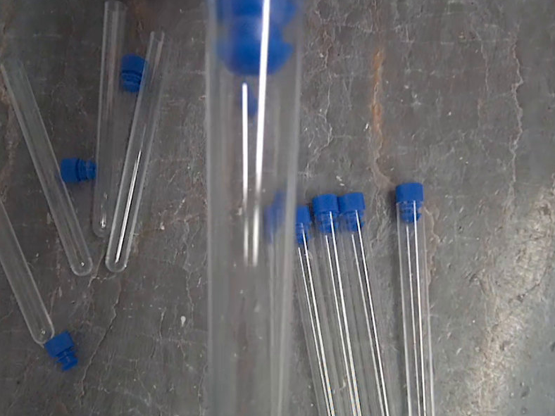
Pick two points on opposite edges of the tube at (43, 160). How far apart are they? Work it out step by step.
True span ≈ 15.4 cm
Edge pixels: (9, 67), (87, 275)
Span in the image = √((87 - 9)² + (275 - 67)²) = 222 px
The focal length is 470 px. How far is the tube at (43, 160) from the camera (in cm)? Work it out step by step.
Distance from the camera = focal length × true span / span in the image = 470 × 15.4 / 222 = 32.6 cm
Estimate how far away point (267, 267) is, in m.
0.08
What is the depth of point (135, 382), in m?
0.29
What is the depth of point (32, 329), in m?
0.30
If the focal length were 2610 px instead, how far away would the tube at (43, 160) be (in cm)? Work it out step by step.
Distance from the camera = focal length × true span / span in the image = 2610 × 15.4 / 222 = 181.1 cm
